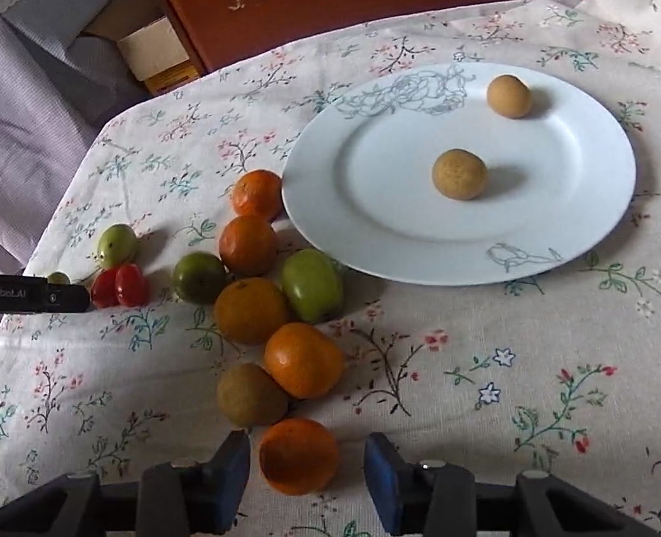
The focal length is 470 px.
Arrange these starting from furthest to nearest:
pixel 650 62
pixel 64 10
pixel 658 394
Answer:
pixel 64 10 → pixel 650 62 → pixel 658 394

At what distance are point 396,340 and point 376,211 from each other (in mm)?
80

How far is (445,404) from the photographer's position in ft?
0.58

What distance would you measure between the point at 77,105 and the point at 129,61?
0.303 ft

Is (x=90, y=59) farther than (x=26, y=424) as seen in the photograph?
Yes

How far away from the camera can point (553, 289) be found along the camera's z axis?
0.644ft

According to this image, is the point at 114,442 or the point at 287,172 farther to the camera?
the point at 287,172

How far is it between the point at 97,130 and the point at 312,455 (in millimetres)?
611

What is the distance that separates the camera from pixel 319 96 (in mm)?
366

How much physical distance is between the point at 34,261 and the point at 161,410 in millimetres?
231

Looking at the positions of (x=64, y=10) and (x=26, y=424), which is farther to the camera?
(x=64, y=10)

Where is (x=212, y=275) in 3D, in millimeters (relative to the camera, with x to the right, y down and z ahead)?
(-61, 3, 239)

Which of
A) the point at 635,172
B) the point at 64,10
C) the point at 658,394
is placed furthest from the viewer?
the point at 64,10

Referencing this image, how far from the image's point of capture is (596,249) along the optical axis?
0.20 m

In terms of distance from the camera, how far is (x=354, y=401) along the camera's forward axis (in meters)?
0.19

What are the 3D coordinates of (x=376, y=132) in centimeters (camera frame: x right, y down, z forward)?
(3.0, -9.0, 30.2)

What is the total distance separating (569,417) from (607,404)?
0.02 meters

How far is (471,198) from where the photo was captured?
23.3 centimetres

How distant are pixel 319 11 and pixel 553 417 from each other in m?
0.40

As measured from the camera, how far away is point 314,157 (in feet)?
0.95

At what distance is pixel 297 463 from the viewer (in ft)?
0.45

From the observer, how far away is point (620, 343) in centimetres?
16.9

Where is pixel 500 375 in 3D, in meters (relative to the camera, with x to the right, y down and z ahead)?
(0.069, 0.041, 0.178)
